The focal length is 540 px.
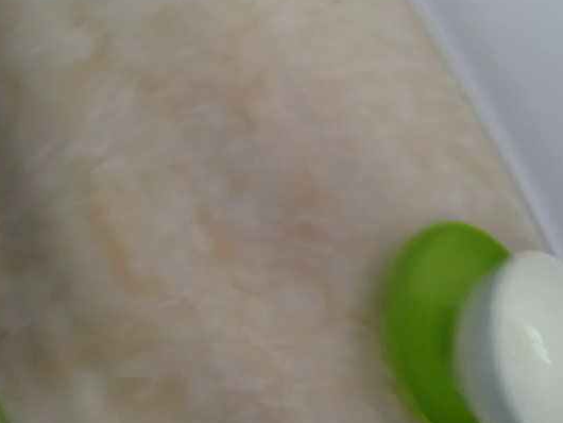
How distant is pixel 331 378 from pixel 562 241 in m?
0.293

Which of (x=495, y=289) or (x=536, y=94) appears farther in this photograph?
(x=536, y=94)

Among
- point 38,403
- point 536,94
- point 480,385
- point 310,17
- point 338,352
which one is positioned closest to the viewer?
point 38,403

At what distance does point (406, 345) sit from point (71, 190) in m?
0.206

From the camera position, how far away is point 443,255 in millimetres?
348

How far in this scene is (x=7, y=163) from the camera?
0.239m

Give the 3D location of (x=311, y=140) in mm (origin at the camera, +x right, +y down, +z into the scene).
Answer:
(19, -44, 338)

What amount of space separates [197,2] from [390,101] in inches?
6.10

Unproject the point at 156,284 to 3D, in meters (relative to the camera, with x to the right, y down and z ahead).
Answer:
(-0.060, 0.035, 0.257)

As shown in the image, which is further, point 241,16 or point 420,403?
point 241,16

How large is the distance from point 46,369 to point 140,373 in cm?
4.3

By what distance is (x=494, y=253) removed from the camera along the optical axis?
366 millimetres

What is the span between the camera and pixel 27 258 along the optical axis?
230 millimetres

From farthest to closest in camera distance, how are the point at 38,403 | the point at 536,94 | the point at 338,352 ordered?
1. the point at 536,94
2. the point at 338,352
3. the point at 38,403

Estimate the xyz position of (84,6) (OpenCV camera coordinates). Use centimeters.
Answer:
(-11.2, -11.6, 28.8)

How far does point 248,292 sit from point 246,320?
1.5cm

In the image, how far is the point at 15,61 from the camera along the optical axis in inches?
10.13

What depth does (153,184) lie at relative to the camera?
10.78 inches

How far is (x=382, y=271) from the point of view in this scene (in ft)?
1.083

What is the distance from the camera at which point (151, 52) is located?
301 millimetres

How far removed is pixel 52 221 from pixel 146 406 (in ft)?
0.313

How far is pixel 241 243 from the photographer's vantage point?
0.288 metres

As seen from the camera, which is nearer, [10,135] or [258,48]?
[10,135]
